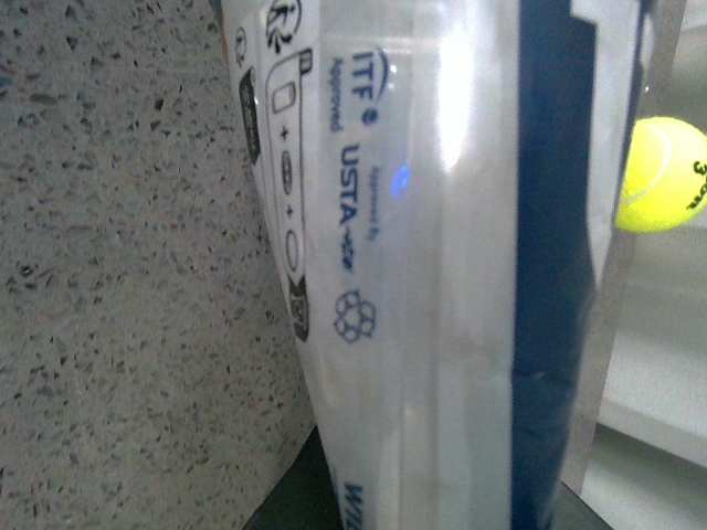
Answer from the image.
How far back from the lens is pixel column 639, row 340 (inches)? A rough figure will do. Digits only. 16
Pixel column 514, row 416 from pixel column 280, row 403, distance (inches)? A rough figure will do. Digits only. 5
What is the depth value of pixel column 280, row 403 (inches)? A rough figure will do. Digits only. 6
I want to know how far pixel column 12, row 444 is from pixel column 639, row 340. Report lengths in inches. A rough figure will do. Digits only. 18
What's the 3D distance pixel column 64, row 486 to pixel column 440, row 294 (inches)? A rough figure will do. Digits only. 5
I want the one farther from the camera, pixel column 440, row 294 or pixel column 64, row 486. pixel column 64, row 486
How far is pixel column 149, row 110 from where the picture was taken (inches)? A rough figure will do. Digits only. 5
